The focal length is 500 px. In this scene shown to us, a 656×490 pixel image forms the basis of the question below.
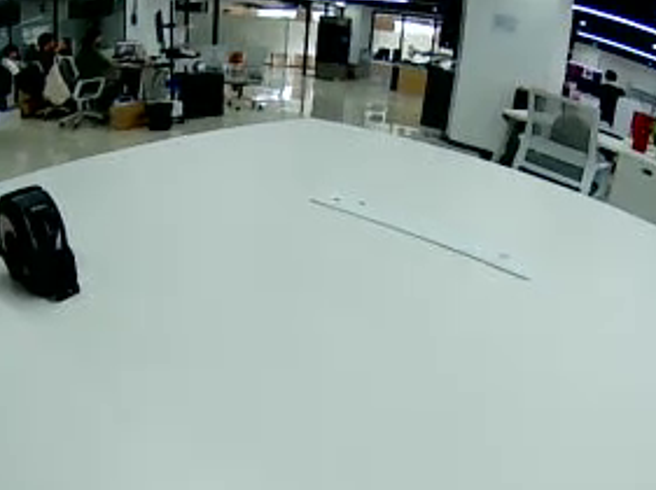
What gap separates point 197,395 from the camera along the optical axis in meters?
0.295

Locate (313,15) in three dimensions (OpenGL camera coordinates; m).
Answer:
(-0.071, 3.189, -6.327)

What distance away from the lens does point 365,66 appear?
6.395 metres

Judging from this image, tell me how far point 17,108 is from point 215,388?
19.277 feet

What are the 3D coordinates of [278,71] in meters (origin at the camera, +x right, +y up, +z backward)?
(-0.551, 2.270, -6.137)

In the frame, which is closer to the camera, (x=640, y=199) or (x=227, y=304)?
(x=227, y=304)

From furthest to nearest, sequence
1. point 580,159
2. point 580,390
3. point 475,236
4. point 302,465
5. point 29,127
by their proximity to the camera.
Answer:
point 29,127 → point 580,159 → point 475,236 → point 580,390 → point 302,465

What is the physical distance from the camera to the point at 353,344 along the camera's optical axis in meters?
0.373

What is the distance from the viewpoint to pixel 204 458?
0.249 m

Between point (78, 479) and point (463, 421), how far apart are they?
0.242m

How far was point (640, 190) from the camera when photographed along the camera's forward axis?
2768 mm

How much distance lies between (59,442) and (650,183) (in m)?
3.410

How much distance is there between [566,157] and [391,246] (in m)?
2.638

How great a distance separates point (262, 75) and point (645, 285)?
5809 millimetres

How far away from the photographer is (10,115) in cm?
465.1

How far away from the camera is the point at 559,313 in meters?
0.475

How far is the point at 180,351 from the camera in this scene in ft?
1.099

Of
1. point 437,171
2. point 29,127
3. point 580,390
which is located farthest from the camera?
point 29,127

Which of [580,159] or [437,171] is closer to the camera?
[437,171]

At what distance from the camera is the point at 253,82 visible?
5.692 metres

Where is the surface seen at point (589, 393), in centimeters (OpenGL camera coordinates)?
(22.0, -10.7, -35.6)

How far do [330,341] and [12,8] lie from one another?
717.1 centimetres

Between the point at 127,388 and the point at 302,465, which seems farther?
the point at 127,388
